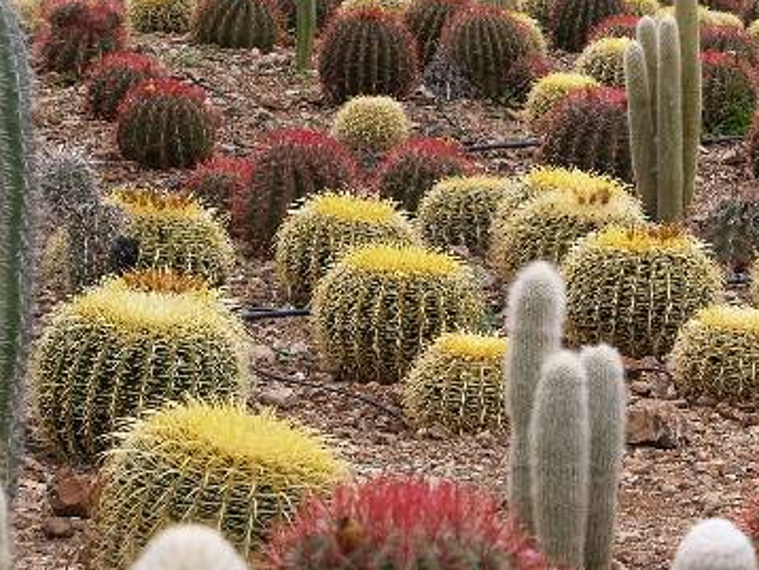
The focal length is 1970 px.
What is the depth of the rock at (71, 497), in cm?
615.6
